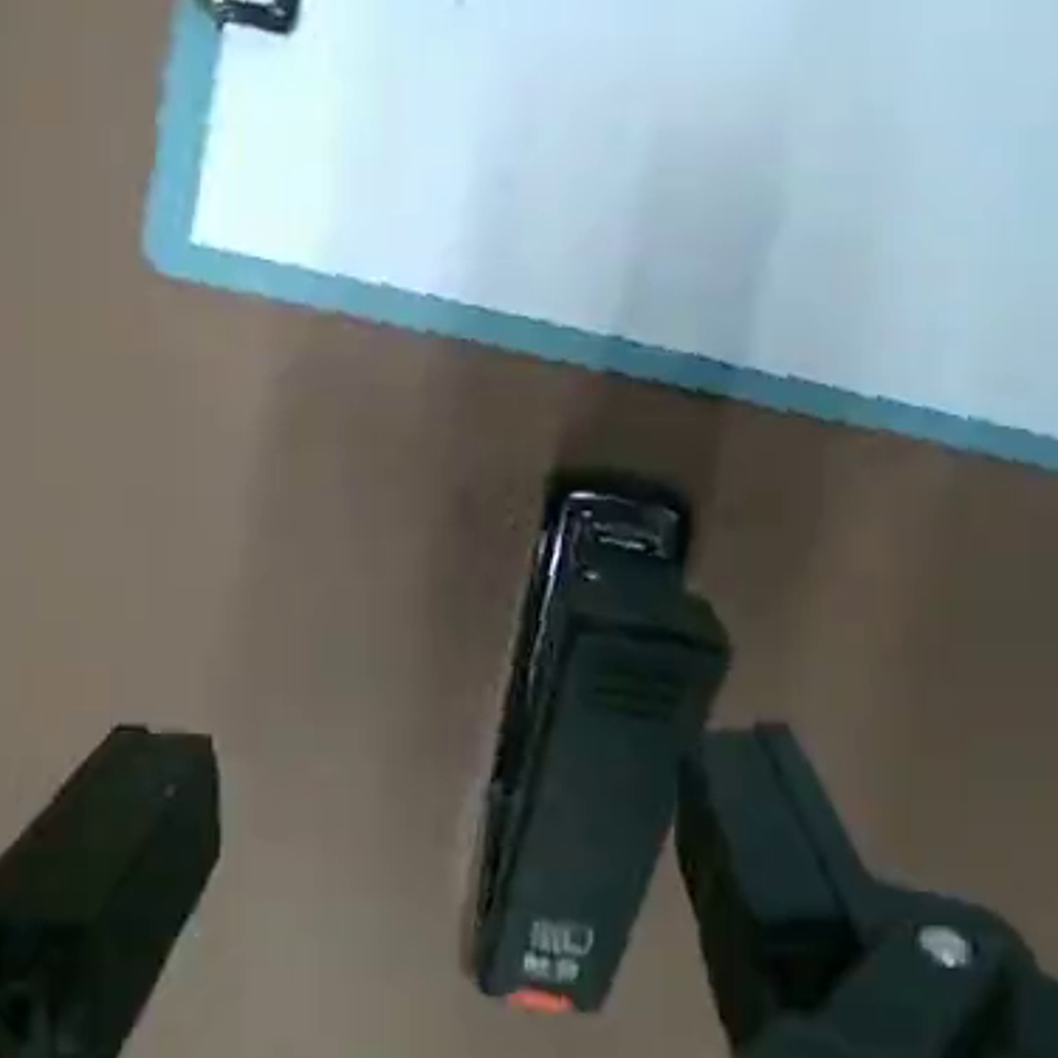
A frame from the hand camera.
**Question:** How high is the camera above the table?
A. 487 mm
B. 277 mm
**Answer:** B. 277 mm

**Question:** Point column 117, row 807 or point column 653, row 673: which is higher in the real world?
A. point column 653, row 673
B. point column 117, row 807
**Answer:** B. point column 117, row 807

